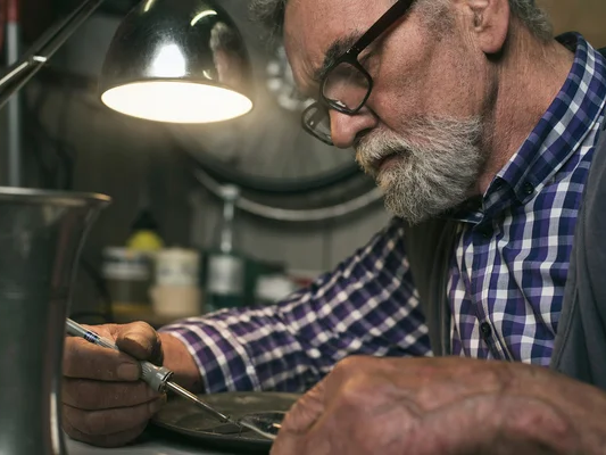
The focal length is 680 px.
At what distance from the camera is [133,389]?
0.73 metres

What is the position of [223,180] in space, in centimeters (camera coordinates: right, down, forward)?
(-25, -15, 210)

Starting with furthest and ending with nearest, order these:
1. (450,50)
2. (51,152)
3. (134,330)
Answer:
(51,152) → (450,50) → (134,330)

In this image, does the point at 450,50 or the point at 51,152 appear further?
the point at 51,152

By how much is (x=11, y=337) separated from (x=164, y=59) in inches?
17.0

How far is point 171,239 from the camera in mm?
2074

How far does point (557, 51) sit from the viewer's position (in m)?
0.97

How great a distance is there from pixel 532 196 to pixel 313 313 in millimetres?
451

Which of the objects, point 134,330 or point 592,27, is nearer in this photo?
point 134,330

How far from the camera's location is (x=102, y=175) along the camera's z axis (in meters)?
1.84

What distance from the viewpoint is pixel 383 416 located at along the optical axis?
43 centimetres

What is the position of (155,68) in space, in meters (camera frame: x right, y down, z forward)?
(-0.16, -0.18, 0.75)

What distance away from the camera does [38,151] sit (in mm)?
1646

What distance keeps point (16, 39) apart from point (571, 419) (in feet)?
4.03

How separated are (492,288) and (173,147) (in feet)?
4.55

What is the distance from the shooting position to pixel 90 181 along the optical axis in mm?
1795

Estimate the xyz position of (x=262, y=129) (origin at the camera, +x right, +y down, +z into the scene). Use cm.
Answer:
(-13, -31, 212)

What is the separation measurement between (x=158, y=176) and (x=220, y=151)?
0.22 metres

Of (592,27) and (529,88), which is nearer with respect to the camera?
(529,88)

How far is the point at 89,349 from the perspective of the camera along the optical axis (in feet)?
2.39

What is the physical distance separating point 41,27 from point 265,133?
714 millimetres

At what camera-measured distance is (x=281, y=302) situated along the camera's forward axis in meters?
1.22

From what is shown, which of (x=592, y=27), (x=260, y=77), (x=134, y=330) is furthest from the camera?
(x=260, y=77)
